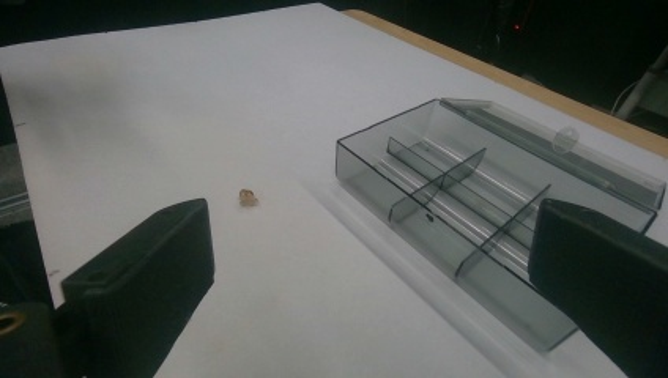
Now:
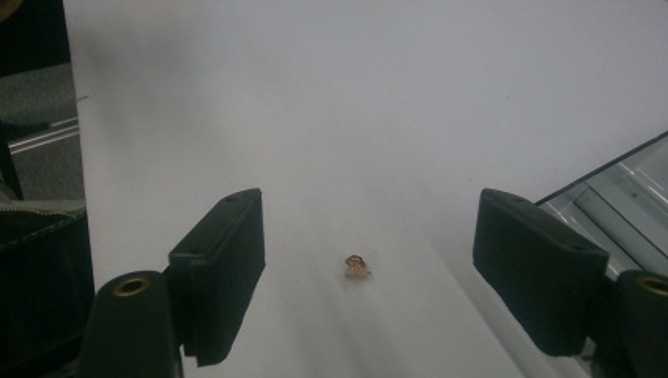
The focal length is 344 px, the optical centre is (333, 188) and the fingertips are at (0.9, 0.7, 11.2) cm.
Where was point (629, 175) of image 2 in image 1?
[425, 140]
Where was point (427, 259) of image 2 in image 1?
[298, 191]
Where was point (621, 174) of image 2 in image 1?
[419, 138]
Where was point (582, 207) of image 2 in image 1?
[397, 156]
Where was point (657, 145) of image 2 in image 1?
[429, 109]
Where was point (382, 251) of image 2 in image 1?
[266, 189]
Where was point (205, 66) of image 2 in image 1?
[130, 102]
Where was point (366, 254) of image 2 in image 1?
[254, 189]
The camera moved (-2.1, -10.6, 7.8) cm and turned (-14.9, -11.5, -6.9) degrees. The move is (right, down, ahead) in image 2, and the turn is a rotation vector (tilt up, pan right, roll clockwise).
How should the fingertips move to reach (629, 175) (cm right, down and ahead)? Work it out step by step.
Match in image 1: (425, 140)
Lens distortion: small
Without the rotation = (425, 140) rotated by (14.9, 11.5, 6.9) degrees = (527, 53)
Parallax in y = 53 - 175 = -122 px
Pixels from centre = 53 - 188 = -135 px
Depth = (focal length * move down - pixels from centre * move ahead) / parallax = (344 * (-10.6) - (-135) * 7.8) / (-122) = (-3646.4 - (-1053)) / (-122) = -2593.4 / (-122) = 21.3 cm
Right of the camera ~ 18.5 cm
Down from the camera ~ -0.8 cm
From the fingertips = (right, down, depth) - fingertips = (18.5, -0.8, 21.3) - (0.9, 0.7, 11.2) = (17.6, -1.5, 10.1) cm
Between the fingers? no
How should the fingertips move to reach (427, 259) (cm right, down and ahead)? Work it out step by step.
Match in image 1: (298, 191)
Lens distortion: small
Without the rotation = (298, 191) rotated by (14.9, 11.5, 6.9) degrees = (373, 99)
Parallax in y = 99 - 259 = -160 px
Pixels from centre = 99 - 188 = -89 px
Depth = (focal length * move down - pixels from centre * move ahead) / parallax = (344 * (-10.6) - (-89) * 7.8) / (-160) = (-3646.4 - (-694.2)) / (-160) = -2952.2 / (-160) = 18.5 cm
Right of the camera = (x - centre x) * depth / focal length = (427 - 333) * 18.5 / 344 = 5.1 cm
Down from the camera = (y - centre y) * depth / focal length = (259 - 188) * 18.5 / 344 = 3.8 cm
From the fingertips = (right, down, depth) - fingertips = (5.1, 3.8, 18.5) - (0.9, 0.7, 11.2) = (4.2, 3.1, 7.3) cm
Between the fingers? no
